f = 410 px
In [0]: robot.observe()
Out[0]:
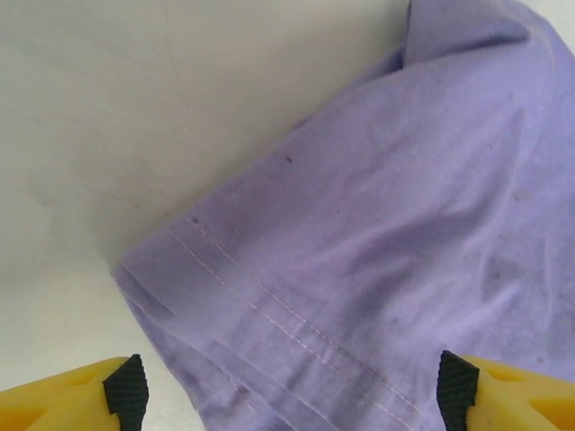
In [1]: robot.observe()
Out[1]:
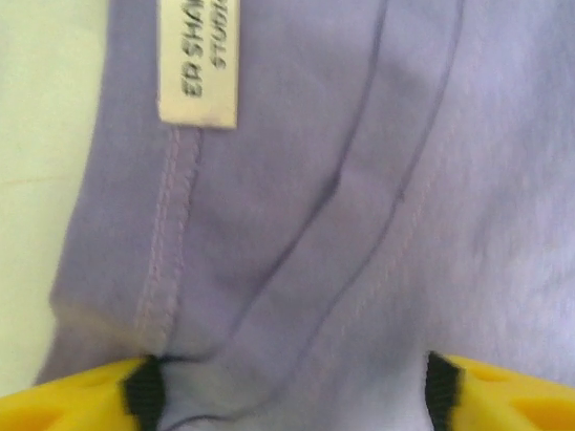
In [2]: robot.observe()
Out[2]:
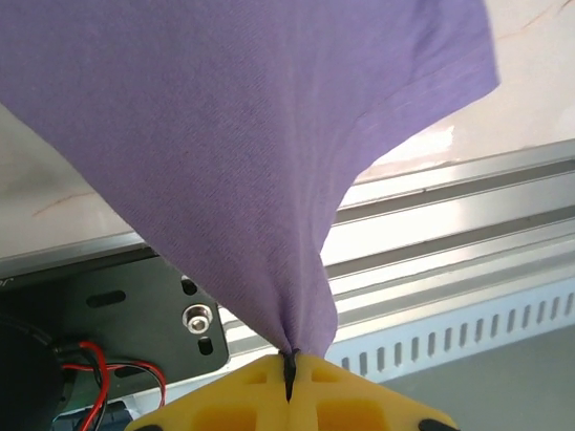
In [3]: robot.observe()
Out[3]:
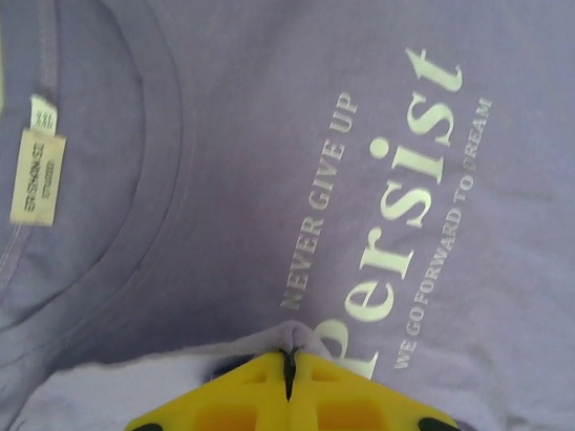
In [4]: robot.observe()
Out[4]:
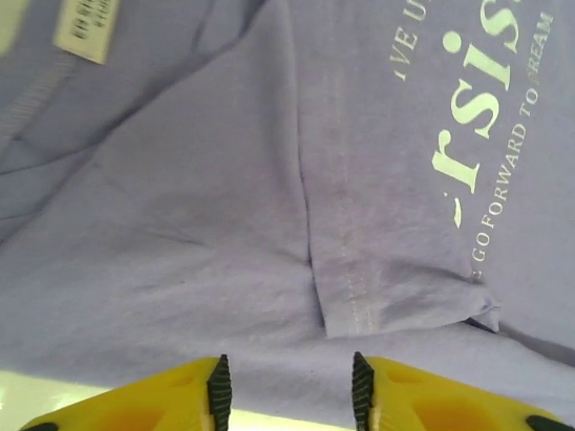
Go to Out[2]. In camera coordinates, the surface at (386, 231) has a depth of 21 cm.
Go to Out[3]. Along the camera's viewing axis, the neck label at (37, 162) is 18 cm out.
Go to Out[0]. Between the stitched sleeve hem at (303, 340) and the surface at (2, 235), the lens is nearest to the surface at (2, 235).
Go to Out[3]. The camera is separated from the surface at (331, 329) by 23 cm.
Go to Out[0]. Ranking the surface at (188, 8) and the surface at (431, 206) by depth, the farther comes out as the surface at (431, 206).
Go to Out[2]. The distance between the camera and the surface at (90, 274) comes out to 17 cm.
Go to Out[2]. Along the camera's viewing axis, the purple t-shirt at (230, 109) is 14 cm out.
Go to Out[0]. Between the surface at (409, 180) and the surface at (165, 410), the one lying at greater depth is the surface at (409, 180).
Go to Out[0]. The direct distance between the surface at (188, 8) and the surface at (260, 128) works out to 4 cm.
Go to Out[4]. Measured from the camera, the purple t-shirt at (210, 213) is 17 cm away.
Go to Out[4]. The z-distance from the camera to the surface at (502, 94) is 23 cm.
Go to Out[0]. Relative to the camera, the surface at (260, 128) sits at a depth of 14 cm.
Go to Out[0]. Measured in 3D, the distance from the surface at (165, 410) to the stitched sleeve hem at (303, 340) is 5 cm.
